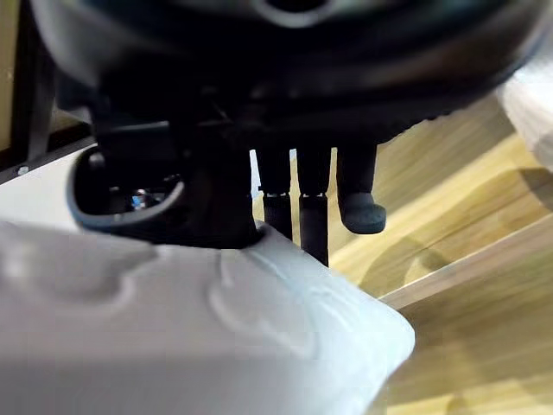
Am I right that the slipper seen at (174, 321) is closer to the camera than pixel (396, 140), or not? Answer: Yes
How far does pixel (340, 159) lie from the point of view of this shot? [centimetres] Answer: 11.7
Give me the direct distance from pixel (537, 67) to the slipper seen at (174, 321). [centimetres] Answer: 16.6
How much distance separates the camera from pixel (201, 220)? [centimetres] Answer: 5.9
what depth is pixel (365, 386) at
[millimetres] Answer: 67
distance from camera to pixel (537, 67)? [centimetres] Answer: 10.9
